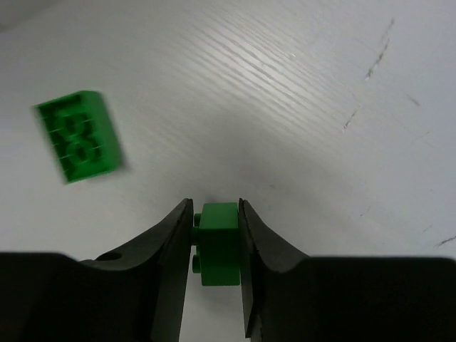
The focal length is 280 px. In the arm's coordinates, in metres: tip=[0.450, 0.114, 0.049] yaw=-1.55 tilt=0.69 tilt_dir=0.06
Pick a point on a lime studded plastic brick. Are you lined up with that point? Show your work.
Lime studded plastic brick: at (78, 126)
Where the gripper would land, going straight down: (216, 206)
Error right in the image ≈ -0.084 m
Error up in the image ≈ 0.041 m
Image right, in the arm's axes = (cos(yaw), sin(yaw)) = (cos(-1.55), sin(-1.55)) = (0.021, -1.000)
Image up, in the arm's axes = (-sin(yaw), cos(yaw)) = (1.000, 0.021)
Move = error right × image right + error up × image up = -0.084 × (0.021, -1.000) + 0.041 × (1.000, 0.021) = (0.039, 0.085) m
Target = tip + move = (0.450, 0.114) + (0.039, 0.085) = (0.489, 0.199) m
Distance to move = √(0.039² + 0.085²) = 0.094 m
Lined up (within 0.02 m)? 0.094 ≥ 0.02, so no
